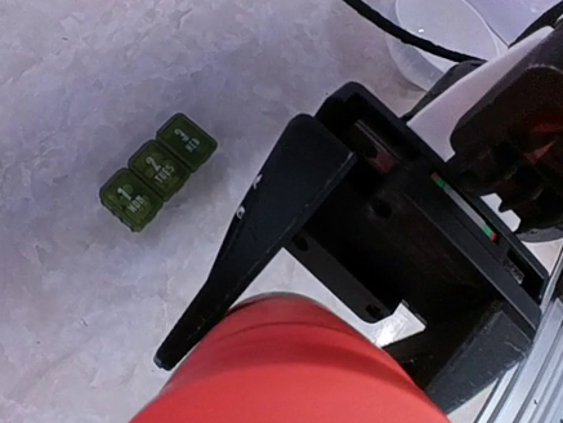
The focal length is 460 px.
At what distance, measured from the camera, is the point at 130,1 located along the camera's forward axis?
367mm

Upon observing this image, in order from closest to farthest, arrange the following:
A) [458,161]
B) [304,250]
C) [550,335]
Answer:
[458,161] → [304,250] → [550,335]

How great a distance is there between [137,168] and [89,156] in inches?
1.89

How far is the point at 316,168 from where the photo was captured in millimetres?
124

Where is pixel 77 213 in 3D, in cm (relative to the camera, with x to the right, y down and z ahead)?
(-14.7, 0.1, 30.7)

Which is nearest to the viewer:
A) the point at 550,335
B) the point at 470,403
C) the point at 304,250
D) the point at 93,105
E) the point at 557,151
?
the point at 557,151

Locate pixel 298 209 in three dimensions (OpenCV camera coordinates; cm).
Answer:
(0.4, -0.1, 12.0)

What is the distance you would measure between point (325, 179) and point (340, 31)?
35.1 cm

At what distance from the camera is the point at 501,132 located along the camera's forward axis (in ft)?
0.286

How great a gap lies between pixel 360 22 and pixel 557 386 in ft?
1.407

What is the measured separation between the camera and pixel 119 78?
0.344 meters

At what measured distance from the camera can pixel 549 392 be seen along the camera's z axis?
15.03 inches

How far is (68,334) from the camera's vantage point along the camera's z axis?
0.926ft

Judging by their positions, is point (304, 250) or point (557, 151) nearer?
point (557, 151)

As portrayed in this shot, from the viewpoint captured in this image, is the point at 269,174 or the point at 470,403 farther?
the point at 470,403

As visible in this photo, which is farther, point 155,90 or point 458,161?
point 155,90

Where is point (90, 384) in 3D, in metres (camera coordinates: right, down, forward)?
(-0.130, 0.118, 0.277)

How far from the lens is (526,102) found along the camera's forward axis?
0.248 ft

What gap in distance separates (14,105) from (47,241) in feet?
0.381

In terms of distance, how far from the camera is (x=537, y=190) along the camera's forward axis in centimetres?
9.1

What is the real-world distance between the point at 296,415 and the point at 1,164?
0.332 metres

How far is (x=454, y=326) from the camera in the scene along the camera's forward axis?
12.7 centimetres

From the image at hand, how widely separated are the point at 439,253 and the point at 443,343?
2.7 centimetres
